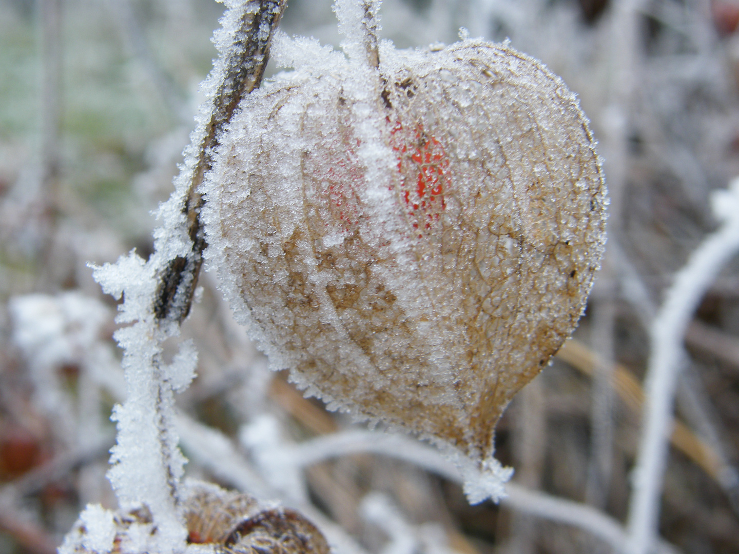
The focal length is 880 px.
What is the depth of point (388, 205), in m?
0.095
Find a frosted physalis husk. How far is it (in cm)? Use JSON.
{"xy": [411, 228], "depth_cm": 9.6}
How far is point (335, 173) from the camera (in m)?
0.096
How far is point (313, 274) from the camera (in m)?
0.097
